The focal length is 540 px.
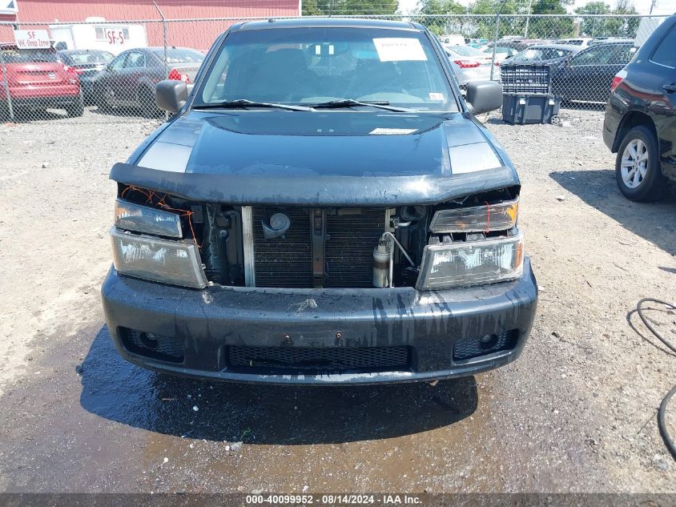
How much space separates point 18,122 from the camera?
11.8 m

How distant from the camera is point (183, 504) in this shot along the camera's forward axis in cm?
219

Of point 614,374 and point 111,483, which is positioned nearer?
point 111,483

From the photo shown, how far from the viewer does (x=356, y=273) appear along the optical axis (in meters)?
2.42

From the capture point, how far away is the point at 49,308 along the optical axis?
12.3 feet

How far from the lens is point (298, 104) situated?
3.34 m

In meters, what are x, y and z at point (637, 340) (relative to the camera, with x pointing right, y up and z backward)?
(1.84, -0.53, -3.32)

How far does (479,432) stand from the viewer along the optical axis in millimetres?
2602

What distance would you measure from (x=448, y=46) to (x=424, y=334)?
58.0 feet

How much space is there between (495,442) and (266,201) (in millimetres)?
1544

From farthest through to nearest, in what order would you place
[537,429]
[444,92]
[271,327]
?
[444,92] > [537,429] > [271,327]

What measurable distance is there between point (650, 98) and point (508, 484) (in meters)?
4.87

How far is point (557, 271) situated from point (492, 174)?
236 cm

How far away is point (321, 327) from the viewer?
2.15 metres

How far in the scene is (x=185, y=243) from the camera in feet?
7.46

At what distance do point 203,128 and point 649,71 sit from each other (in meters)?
5.12

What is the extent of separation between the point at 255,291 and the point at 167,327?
1.27 feet

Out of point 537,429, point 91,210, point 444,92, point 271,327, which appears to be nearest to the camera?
point 271,327

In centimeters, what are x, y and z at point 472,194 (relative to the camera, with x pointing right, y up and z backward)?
(55, 25, -224)

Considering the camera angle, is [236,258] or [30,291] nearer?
[236,258]

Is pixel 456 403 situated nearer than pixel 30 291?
Yes

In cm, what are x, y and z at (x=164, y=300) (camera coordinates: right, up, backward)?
(-72, -20, -225)

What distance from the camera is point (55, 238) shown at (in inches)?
199
